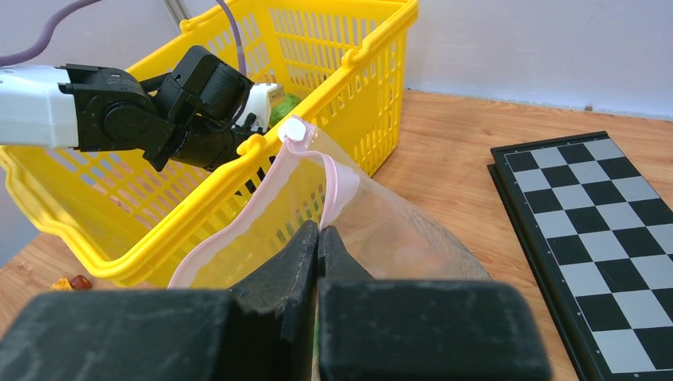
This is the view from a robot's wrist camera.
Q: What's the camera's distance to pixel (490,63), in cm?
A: approx. 59.8 cm
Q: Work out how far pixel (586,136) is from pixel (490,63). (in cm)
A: approx. 20.6 cm
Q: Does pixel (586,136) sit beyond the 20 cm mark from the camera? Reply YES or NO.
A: YES
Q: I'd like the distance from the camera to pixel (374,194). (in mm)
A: approx. 166 mm
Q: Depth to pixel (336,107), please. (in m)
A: approx. 0.375 m
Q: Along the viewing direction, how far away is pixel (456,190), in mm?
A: approx. 512 mm
